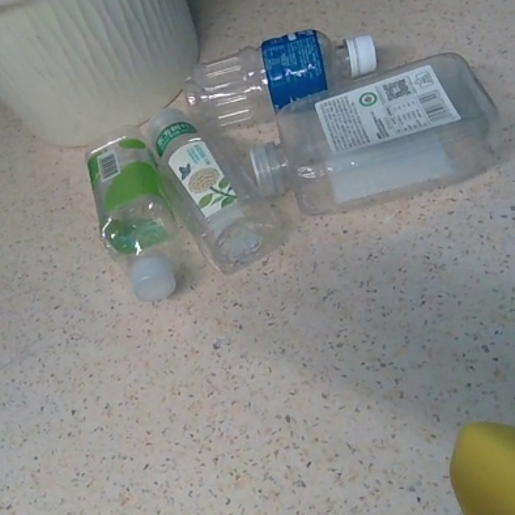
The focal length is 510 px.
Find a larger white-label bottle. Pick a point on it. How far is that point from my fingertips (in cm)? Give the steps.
Where the fingertips would meet: at (196, 450), depth ~ 9.3 cm
Larger white-label bottle: at (405, 131), depth ~ 34.1 cm
Ahead = object depth - fingertip depth = 34.1 - 9.3 = 24.8 cm
Right of the fingertips ~ 14.4 cm
Down from the fingertips ~ -12.1 cm
Total distance = sqrt(ahead**2 + right**2 + down**2) = sqrt(24.8**2 + 14.4**2 + (-12.1)**2) = 31.1 cm
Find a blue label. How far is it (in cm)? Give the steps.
Location: (293, 59)
Opposite edges: (267, 75), (323, 61)
Size in the image = sqrt((323 - 267)**2 + (75 - 61)**2) = 58 px
Physical size ~ 4.5 cm
Depth = focal length * physical size / size in the image = 510 * 4.5 / 58 = 39.6 cm
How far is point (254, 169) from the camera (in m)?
0.38
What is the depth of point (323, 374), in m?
0.32
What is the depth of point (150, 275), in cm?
35.9
